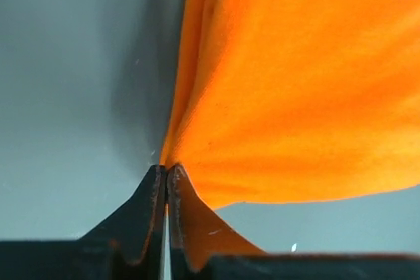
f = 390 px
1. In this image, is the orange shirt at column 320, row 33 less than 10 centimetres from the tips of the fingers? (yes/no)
yes
